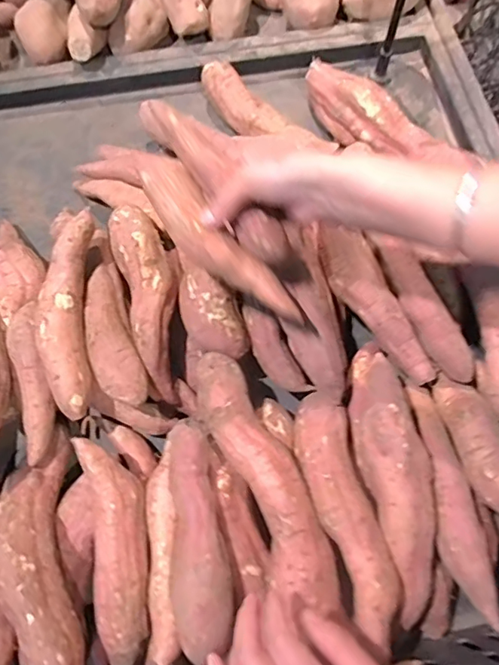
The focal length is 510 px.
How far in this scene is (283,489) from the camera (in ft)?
1.46

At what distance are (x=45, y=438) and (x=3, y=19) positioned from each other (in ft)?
2.15

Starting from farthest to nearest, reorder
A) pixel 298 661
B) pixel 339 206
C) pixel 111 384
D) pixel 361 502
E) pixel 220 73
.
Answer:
pixel 220 73
pixel 111 384
pixel 361 502
pixel 339 206
pixel 298 661

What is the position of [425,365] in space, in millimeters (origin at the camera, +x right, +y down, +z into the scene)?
(183, 34, 533)

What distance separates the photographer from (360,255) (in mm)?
549

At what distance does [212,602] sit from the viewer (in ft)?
1.33

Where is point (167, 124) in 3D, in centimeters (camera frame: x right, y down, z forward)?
(-7.6, -19.3, 47.4)

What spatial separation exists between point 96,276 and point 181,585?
12.20 inches

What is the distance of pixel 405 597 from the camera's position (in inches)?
17.05

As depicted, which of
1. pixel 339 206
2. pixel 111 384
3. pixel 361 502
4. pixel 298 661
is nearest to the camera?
pixel 298 661

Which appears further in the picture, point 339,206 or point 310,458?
point 310,458

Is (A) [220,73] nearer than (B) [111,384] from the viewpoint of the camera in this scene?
No

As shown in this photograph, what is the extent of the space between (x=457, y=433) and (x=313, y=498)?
162 millimetres

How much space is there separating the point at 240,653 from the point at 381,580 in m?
0.13

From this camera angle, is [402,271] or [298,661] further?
[402,271]

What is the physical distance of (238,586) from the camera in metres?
0.45

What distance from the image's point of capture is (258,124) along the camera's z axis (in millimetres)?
670

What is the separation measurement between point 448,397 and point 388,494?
133mm

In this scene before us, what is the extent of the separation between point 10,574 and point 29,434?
0.415 feet

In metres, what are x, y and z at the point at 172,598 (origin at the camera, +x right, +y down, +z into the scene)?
(-0.065, 0.225, 0.434)

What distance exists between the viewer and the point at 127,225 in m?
0.55

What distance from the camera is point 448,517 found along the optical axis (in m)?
0.46

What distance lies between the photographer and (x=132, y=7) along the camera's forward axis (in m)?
0.72
